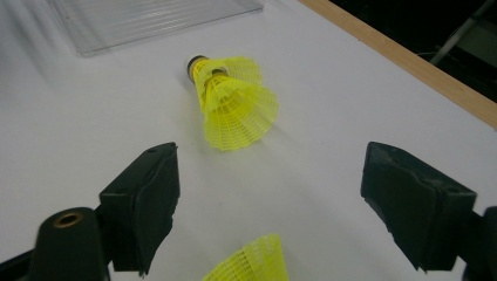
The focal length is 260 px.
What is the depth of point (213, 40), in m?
0.312
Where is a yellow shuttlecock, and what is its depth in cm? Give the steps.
Location: (238, 103)
Endpoints: (225, 58), (248, 144)
Span in pixels = sqrt((248 - 225)^2 + (144 - 58)^2) = 89 px
Actual span: about 7.8 cm
Distance from the camera = focal length * actual span / span in pixels = 260 * 7.8 / 89 = 22.8 cm
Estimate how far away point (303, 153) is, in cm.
23.5
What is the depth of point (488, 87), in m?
1.349
